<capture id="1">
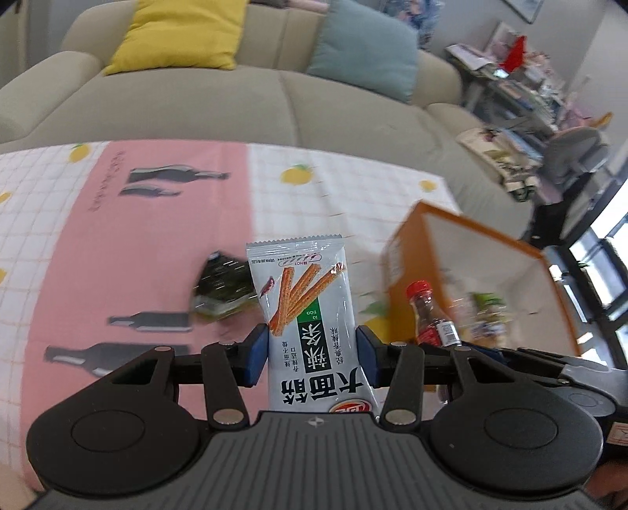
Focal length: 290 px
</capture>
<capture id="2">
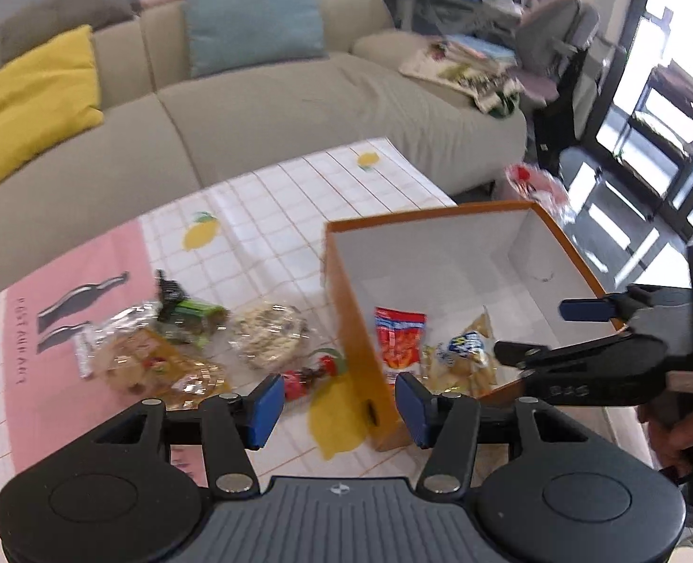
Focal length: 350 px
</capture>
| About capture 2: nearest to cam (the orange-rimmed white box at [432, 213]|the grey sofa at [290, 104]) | The orange-rimmed white box. |
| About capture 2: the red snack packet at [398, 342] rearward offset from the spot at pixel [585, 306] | 147 mm. |
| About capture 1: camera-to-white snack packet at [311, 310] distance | 151 mm. |
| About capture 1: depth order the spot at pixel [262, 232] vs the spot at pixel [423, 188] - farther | The spot at pixel [423, 188]. |
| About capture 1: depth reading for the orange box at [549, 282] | 389 mm. |
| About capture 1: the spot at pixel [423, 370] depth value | 81 mm. |
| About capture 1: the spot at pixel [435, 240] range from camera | 405 mm. |
